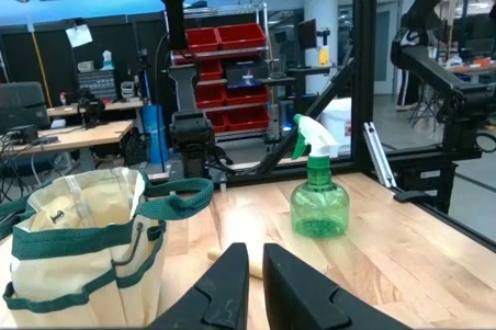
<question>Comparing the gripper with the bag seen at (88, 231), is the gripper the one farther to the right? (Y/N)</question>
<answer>Y</answer>
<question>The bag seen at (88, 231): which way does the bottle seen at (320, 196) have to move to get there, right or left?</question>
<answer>left</answer>
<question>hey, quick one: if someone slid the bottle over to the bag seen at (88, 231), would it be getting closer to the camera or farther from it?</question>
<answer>closer</answer>
